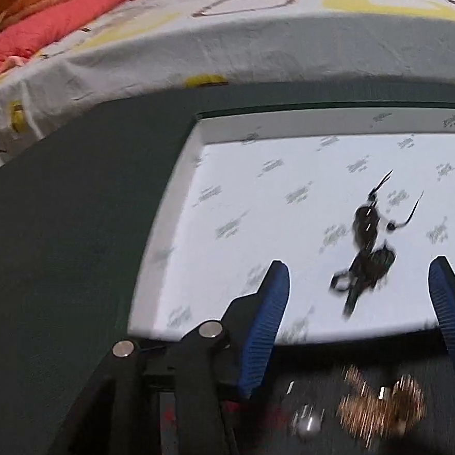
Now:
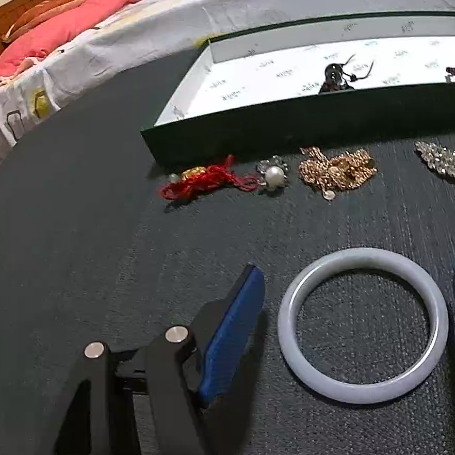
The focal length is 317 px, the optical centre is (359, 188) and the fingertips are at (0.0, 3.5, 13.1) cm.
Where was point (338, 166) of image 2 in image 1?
[382, 412]
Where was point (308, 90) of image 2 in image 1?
[332, 244]
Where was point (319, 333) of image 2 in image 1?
out of view
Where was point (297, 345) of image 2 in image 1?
out of view
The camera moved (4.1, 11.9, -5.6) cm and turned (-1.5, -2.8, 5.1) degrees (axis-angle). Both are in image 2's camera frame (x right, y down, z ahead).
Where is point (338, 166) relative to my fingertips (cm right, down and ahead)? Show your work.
In image 1: (382, 412)
Lens distortion: too large to triangulate
Estimated depth ≈ 18.6 cm
Right of the camera = (x - centre x) * depth / focal length = (338 - 359) * 18.6 / 317 = -1.2 cm
Down from the camera = (y - centre y) * depth / focal length = (166 - 188) * 18.6 / 317 = -1.3 cm
Offset = (right, down, depth) - fingertips = (-1.2, -1.3, 18.6) - (0.0, 3.5, 13.1) = (-1.2, -4.8, 5.5) cm
Between the fingers? no
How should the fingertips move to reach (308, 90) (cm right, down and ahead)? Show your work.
In image 1: (332, 244)
Lens distortion: small
Without the rotation = (332, 244) rotated by (1.5, 2.8, -5.1) degrees = (352, 237)
Disparity in y = 237 - 90 = 147 px
Pixels from centre = 237 - 188 = 49 px
Depth = (focal length * move down - pixels from centre * move ahead) / disparity = (317 * 11.9 - 49 * (-5.6)) / 147 = (3772.3 - (-274.4)) / 147 = 4046.7 / 147 = 27.5 cm
Right of the camera ≈ -4.7 cm
Down from the camera ≈ -8.9 cm
Offset = (right, down, depth) - fingertips = (-4.7, -8.9, 27.5) - (0.0, 3.5, 13.1) = (-4.7, -12.4, 14.4) cm
Between the fingers? no
